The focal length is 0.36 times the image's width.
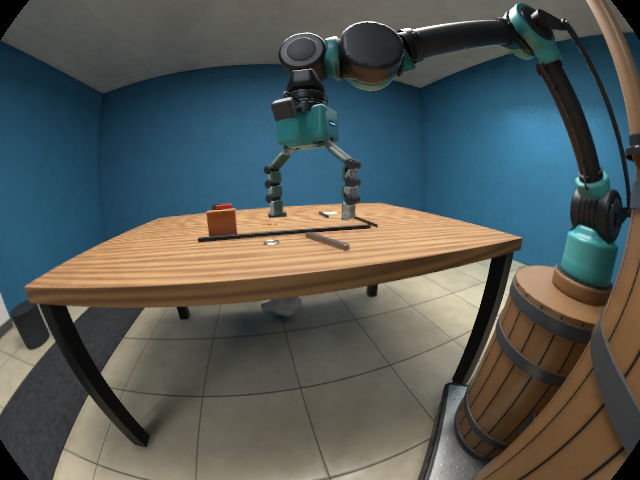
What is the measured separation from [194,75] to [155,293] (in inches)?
161.89

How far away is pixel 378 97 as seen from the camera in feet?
11.896

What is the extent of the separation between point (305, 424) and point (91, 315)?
207.3 centimetres

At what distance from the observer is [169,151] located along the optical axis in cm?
294.3

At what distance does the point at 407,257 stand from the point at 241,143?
3496 mm

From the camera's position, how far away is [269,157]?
3436 millimetres

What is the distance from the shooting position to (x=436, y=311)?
5.097 feet

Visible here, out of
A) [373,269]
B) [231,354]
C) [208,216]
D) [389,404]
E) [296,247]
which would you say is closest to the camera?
[373,269]

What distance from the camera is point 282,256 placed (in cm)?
52.6

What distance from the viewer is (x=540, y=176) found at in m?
1.865

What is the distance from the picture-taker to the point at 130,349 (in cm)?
102.3

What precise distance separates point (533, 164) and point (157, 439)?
422.0cm

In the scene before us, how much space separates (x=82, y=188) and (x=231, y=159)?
8.964ft

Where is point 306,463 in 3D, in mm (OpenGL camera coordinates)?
(-51, -837, -556)

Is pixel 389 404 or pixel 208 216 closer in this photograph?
pixel 208 216

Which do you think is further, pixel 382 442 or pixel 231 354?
pixel 231 354

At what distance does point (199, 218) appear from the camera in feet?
3.903

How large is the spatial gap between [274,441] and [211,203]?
3.432 m

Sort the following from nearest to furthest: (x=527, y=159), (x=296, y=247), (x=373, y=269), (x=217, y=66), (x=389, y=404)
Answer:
(x=373, y=269) → (x=296, y=247) → (x=389, y=404) → (x=527, y=159) → (x=217, y=66)

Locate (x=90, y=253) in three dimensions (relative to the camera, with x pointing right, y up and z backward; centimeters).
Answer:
(-85.1, -5.0, -53.3)

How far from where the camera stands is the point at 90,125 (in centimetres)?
208.6

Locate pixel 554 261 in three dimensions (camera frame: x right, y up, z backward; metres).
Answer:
(2.971, -0.272, -1.766)

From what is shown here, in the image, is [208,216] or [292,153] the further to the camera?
[292,153]
